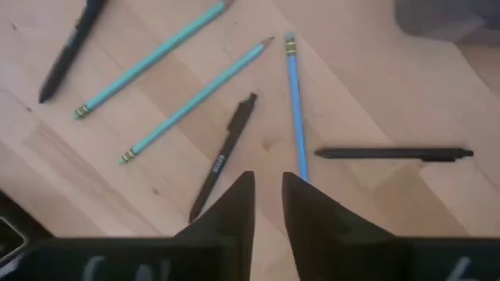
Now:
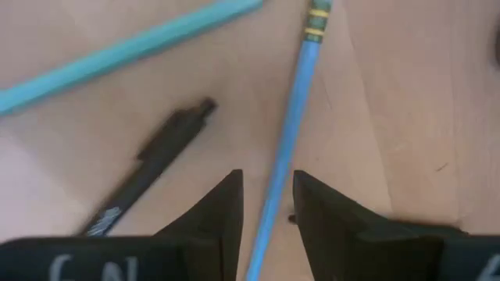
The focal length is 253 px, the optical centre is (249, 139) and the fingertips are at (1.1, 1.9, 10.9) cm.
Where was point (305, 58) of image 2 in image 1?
[291, 64]
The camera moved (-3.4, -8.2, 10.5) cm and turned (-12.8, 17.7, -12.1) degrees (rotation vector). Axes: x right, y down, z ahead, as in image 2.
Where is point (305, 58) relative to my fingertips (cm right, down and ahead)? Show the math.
Same point in image 1: (291, 64)
Lens distortion: small
With the camera's turn undone = (291, 64) rotated by (12.8, -17.7, 12.1) degrees = (235, 2)
Disparity in x = 235 - 305 = -70 px
Pixels from centre = 235 - 249 = -14 px
Depth = (focal length * move right - pixels from centre * move ahead) / disparity = (253 * (-3.4) - (-14) * 10.5) / (-70) = (-860.2 - (-147)) / (-70) = -713.2 / (-70) = 10.2 cm
Right of the camera = (x - centre x) * depth / focal length = (305 - 249) * 10.2 / 253 = 2.3 cm
Down from the camera = (y - centre y) * depth / focal length = (58 - 139) * 10.2 / 253 = -3.3 cm
From the fingertips = (right, down, depth) - fingertips = (2.3, -3.3, 10.2) - (1.1, 1.9, 10.9) = (1.2, -5.2, -0.7) cm
Between the fingers? no
